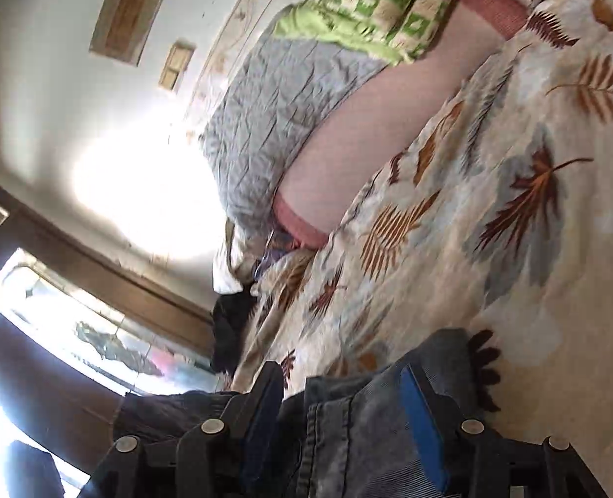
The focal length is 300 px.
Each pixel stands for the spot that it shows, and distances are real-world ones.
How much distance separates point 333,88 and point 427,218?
369mm

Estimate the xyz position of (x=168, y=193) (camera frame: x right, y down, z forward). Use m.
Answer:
(-0.580, -0.244, 1.166)

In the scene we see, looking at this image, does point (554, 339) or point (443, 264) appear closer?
point (554, 339)

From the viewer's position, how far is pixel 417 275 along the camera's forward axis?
303 mm

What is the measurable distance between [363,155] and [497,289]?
18.92 inches

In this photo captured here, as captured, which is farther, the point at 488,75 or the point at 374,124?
the point at 374,124

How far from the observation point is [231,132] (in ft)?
2.54

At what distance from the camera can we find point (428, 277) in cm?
28.2

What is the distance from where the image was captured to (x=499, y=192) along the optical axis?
0.24 m

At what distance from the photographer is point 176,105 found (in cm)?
91.3

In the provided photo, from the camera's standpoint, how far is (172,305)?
56.23 inches

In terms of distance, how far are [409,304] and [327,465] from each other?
178 millimetres

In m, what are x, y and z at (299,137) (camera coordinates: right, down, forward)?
(-0.020, -0.250, 0.648)

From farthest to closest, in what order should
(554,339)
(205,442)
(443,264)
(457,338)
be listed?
(443,264)
(457,338)
(554,339)
(205,442)

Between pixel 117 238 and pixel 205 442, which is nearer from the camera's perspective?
pixel 205 442

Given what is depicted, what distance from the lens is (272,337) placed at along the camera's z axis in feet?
2.26

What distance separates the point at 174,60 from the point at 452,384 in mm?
1111

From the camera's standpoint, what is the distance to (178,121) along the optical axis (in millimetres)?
953

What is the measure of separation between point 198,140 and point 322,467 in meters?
0.96

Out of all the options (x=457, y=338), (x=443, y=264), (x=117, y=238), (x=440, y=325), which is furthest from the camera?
(x=117, y=238)

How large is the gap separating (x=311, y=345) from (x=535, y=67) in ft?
1.71

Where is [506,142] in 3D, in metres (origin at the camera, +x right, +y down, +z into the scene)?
(0.203, -0.121, 0.254)

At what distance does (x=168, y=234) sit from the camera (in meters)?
1.32
